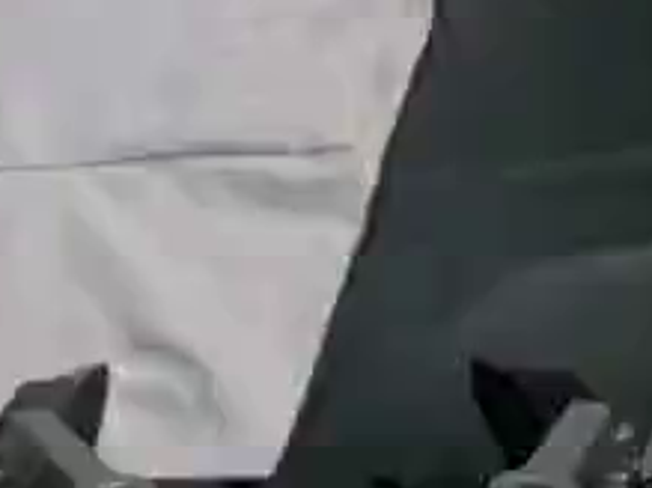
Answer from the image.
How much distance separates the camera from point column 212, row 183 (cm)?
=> ~32.4 cm
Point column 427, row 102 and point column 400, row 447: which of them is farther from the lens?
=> point column 427, row 102
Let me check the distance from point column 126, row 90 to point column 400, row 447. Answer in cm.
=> ~18.2 cm
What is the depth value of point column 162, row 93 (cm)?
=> ~36.3 cm
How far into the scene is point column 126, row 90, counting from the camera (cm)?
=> ~36.5 cm
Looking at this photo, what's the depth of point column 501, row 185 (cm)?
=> ~33.2 cm
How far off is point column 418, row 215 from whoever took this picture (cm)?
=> ~32.1 cm
